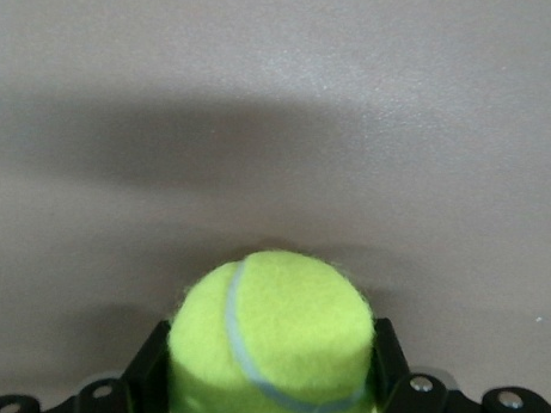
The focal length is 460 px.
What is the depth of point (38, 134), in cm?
16.1
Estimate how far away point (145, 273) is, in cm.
17.0
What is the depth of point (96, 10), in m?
0.158
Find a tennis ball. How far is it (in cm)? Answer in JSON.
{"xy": [271, 337], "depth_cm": 12.1}
